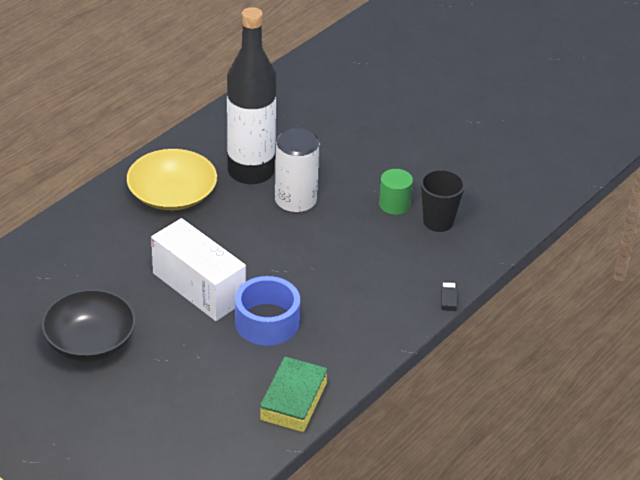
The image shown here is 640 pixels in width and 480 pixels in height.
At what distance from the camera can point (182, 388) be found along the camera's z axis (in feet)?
7.049

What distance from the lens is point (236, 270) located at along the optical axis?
2.220 meters

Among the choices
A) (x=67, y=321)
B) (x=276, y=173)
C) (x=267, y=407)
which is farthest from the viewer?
(x=276, y=173)

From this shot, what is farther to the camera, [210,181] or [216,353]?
[210,181]

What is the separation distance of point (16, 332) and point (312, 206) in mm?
509

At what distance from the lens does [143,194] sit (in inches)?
95.88

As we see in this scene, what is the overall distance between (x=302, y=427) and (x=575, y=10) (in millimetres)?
1153

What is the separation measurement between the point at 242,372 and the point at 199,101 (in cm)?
203.2

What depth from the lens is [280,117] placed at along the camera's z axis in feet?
8.557

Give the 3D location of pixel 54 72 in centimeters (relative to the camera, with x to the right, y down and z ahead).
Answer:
(-71.8, -45.3, 419.2)

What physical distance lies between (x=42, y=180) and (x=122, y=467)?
191.9cm

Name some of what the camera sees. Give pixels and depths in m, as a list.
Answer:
- bottle [251, 107]: 2.373 m
- can [296, 170]: 2.367 m

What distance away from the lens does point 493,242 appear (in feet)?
7.855

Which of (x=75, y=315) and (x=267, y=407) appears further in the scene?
(x=75, y=315)

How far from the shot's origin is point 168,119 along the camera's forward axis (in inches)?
159.72

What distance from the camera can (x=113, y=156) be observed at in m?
3.937

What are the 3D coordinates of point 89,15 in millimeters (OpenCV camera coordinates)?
(-654, -637, 4397)

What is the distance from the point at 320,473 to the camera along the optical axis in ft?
10.499
